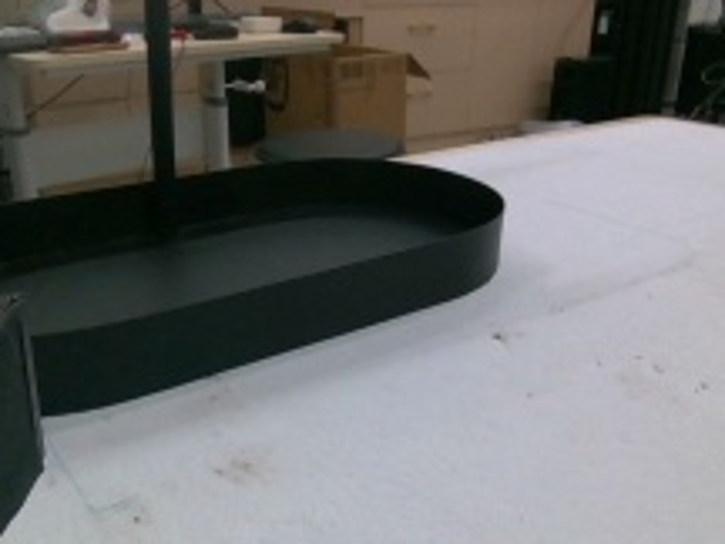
### how far apart the black oval tray at 273,313 and point 619,411
4.9 inches.

### Pick the farther one: point 592,277 or point 48,495.
Point 592,277.

### Checking: how far is the black oval tray at 273,313 from my camera right now?
10.5 inches.

### how far is point 48,495 from point 592,277 in real life
10.3 inches.

### I want the one farther from the camera, point 417,199 or point 397,364.
Point 417,199.

### How far does point 585,35 lie from the point of view of this shot?
140.9 inches.

### how far is point 283,35 from point 417,199 in real life
54.9 inches.

### Report the depth value at point 283,35.
67.4 inches.

